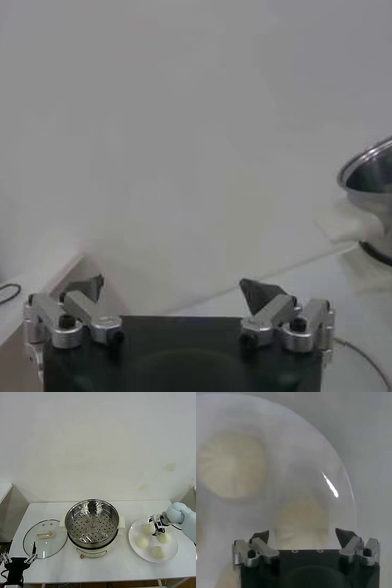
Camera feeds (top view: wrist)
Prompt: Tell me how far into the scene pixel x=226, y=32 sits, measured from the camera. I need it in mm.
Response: about 650 millimeters

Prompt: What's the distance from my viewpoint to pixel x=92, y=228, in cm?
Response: about 74.2 centimeters

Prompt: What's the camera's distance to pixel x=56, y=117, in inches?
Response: about 27.7 inches

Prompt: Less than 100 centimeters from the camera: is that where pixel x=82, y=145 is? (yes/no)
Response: yes

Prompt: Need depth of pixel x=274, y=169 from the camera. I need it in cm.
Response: about 69.0 centimeters

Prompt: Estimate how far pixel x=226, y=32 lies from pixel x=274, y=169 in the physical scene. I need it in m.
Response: about 0.267 meters

